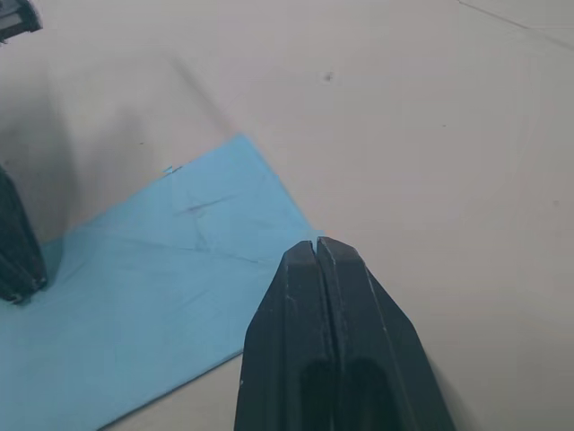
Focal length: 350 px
camera-to-spot at <268, 297> distance: 7 centimeters
the spot at <268, 297> distance from the spot at <230, 186>: 6 centimeters
sensor-to-spot at <120, 196> distance: 13 centimeters
depth at the spot at <230, 186>: 13 centimeters
distance between the spot at <290, 214> and the spot at <120, 196>: 7 centimeters
distance from camera to the spot at <119, 170>: 14 centimeters
the spot at <297, 232> distance from lens: 11 centimeters
